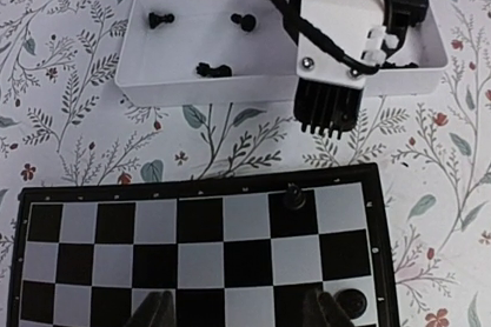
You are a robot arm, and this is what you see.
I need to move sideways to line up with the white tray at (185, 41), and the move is 0.05 metres left.
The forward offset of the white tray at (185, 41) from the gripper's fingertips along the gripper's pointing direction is 0.29 metres.
